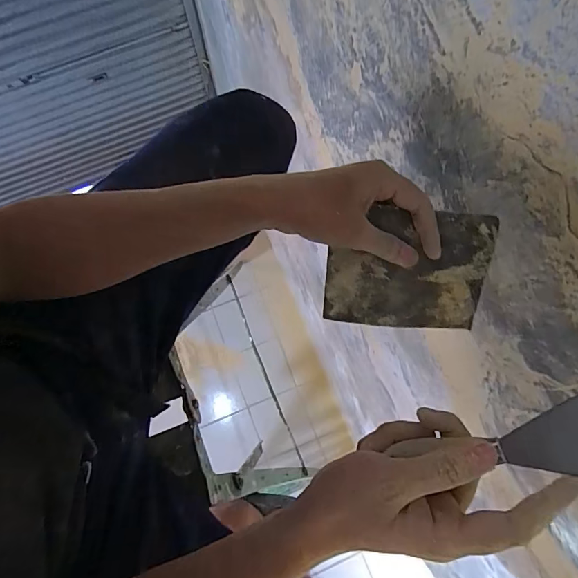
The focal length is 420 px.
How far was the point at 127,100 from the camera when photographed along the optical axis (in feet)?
6.788

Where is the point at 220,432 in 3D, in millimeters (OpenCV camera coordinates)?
(-389, 816, 2428)

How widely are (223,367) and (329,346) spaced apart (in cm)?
96.7

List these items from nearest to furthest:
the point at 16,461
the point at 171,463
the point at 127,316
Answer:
the point at 16,461
the point at 127,316
the point at 171,463

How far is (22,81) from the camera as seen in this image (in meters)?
1.723

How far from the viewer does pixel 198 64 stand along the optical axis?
1978 mm

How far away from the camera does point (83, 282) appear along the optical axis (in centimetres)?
35.8

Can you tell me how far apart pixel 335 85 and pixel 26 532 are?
62.7 centimetres

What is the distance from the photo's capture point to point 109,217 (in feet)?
1.116

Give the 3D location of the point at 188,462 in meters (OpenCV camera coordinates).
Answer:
(-0.124, 0.213, 0.526)

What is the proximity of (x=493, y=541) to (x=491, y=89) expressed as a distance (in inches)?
12.04

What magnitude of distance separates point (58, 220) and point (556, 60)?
0.376 m

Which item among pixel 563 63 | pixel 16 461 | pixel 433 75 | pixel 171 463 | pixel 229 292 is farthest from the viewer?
pixel 229 292

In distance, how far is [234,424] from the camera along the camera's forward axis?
244.1cm

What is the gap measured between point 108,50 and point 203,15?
0.451 meters

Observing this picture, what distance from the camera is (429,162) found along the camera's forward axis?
1.456 feet

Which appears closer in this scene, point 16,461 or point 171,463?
point 16,461

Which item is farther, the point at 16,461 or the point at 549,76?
the point at 16,461

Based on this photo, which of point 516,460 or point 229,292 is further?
point 229,292

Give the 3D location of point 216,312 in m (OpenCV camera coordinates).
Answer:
(-0.429, 0.138, 2.491)

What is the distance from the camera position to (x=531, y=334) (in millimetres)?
392

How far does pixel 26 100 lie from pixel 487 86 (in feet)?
6.928

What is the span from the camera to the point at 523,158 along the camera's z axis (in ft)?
1.014
